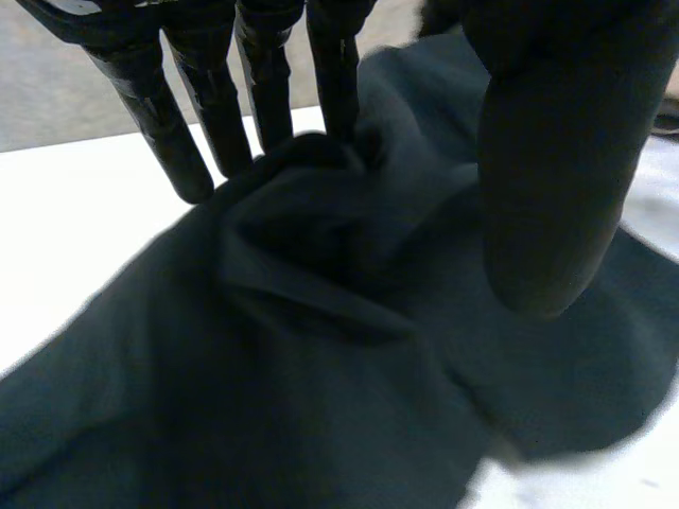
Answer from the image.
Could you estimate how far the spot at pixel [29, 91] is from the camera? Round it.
The camera sees the spot at pixel [29, 91] at a depth of 58 centimeters.
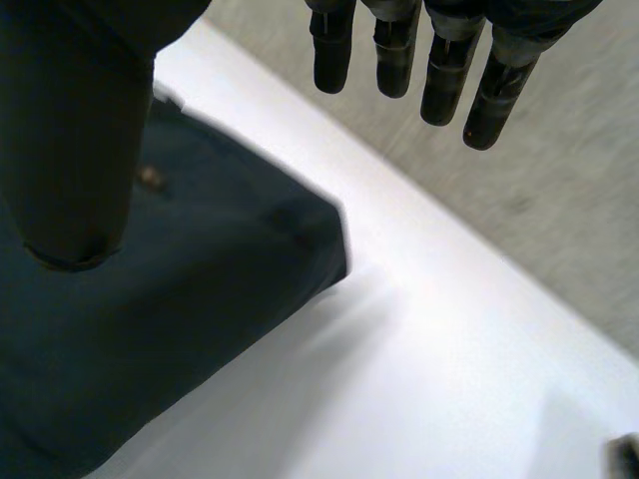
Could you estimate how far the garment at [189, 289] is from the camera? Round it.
The camera sees the garment at [189, 289] at a depth of 17 centimeters.
